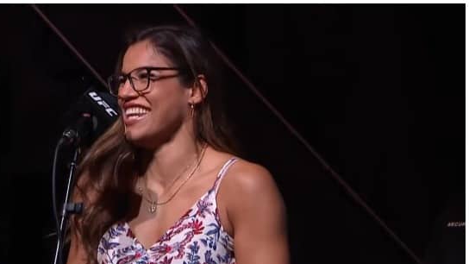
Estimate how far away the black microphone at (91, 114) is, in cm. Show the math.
Edges: (110, 94), (70, 138)
Actual span across the line of sight ≈ 10.8 cm
Span in pixels = √((110 − 70)² + (138 − 94)²) = 59 px
Focal length ≈ 6550 px
Distance = focal length × actual span ÷ span in pixels = 6550 × 10.8 ÷ 59 = 1199.0 cm
